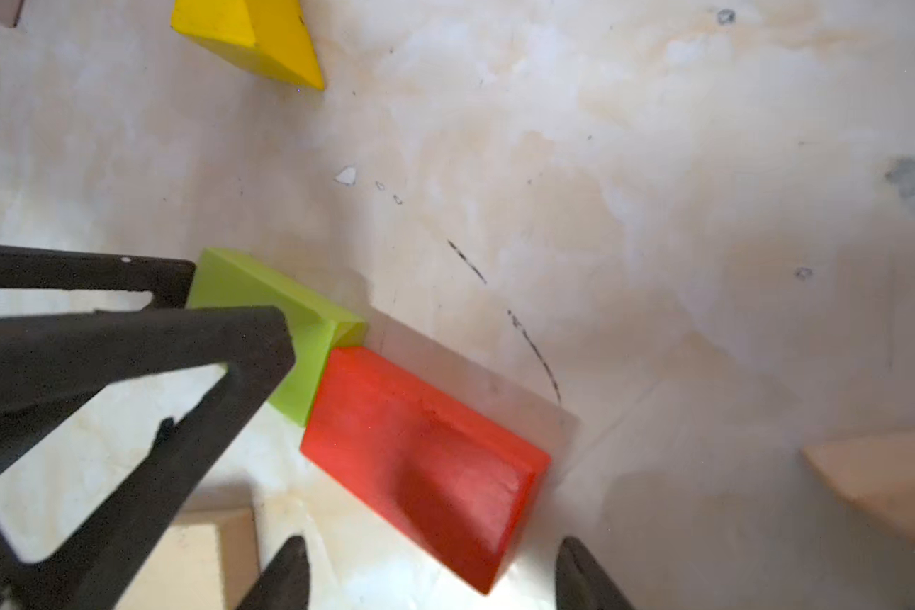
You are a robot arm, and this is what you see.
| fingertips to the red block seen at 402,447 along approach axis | 23 mm |
